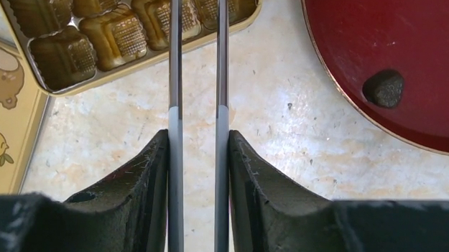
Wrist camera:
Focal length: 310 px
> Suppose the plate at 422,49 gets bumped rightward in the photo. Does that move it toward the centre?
no
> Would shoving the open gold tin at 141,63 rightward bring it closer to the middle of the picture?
yes
